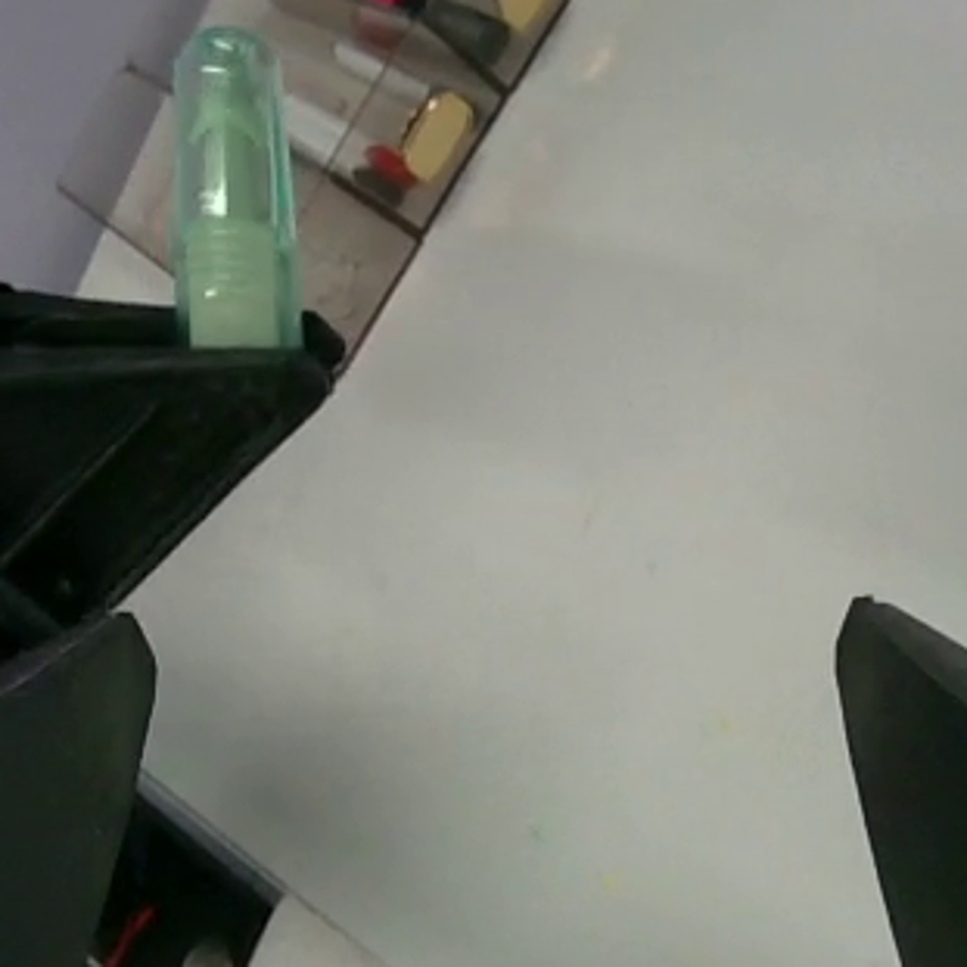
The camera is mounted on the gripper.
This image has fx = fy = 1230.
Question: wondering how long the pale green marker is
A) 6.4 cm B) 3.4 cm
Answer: A) 6.4 cm

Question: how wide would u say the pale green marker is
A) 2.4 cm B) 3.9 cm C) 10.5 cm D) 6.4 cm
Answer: A) 2.4 cm

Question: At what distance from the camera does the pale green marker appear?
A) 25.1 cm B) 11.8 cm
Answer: A) 25.1 cm

